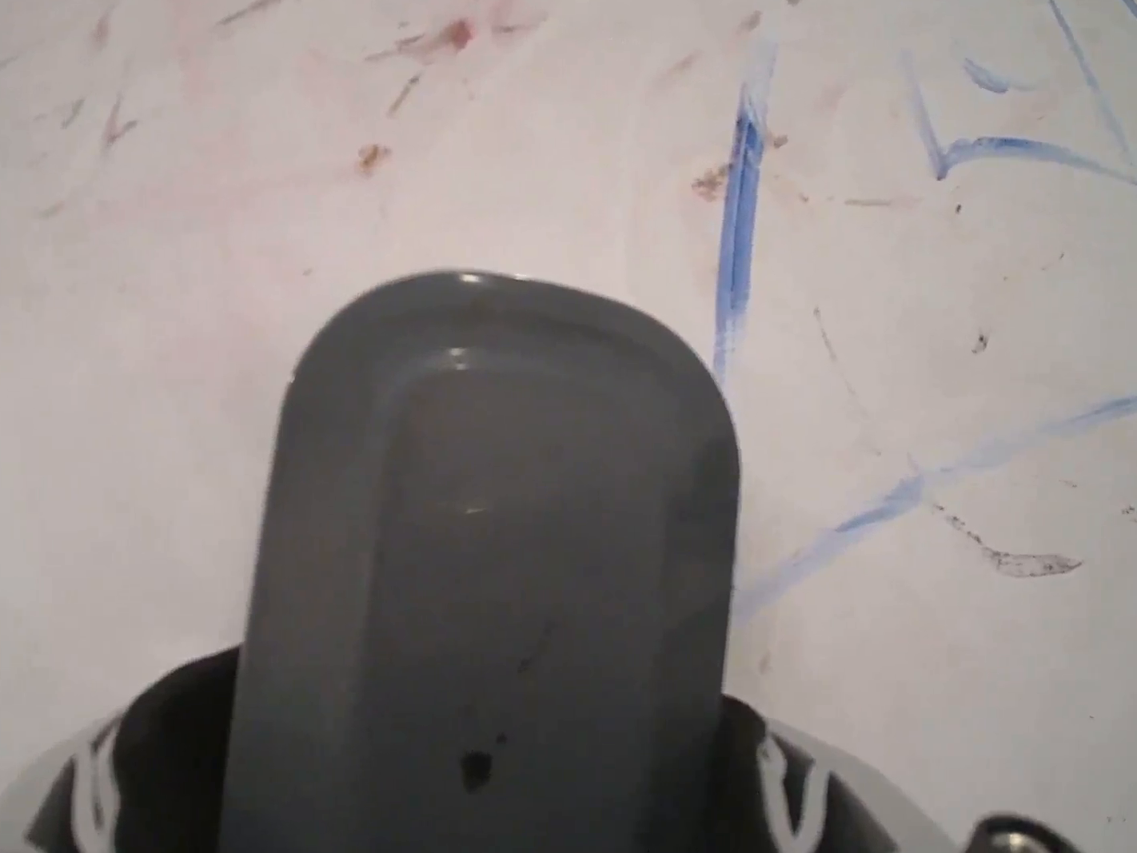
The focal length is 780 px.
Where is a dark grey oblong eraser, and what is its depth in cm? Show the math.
Pixel: (477, 701)
Endpoints: (230, 744), (703, 802)
Span in pixels = √((703 - 230)² + (802 - 744)²) = 477 px
Physical span ≈ 5.9 cm
Distance from the camera = focal length · physical span / span in pixels = 780 · 5.9 / 477 = 9.6 cm
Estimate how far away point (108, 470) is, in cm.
10.4
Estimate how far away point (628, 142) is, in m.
0.120
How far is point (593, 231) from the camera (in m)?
0.118
